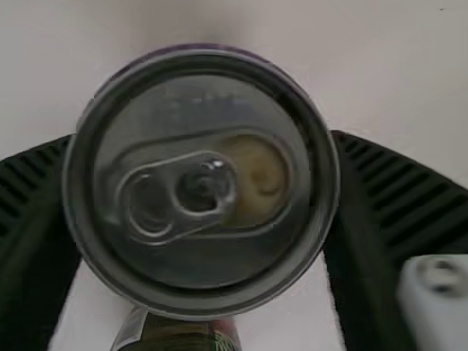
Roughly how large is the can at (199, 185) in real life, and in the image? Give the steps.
Actual span ≈ 5.4 cm
Opposite edges: (145, 307), (257, 56)
Apparent span = √((257 − 145)² + (307 − 56)²) = 275 px
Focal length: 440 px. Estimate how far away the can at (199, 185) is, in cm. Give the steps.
Distance = focal length × actual span ÷ apparent span = 440 × 5.4 ÷ 275 = 8.6 cm
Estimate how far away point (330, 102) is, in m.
0.242
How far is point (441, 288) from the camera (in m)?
0.062
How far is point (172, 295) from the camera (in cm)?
8.7
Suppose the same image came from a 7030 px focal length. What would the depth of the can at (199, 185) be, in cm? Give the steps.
Distance = focal length × actual span ÷ apparent span = 7030 × 5.4 ÷ 275 = 138.0 cm
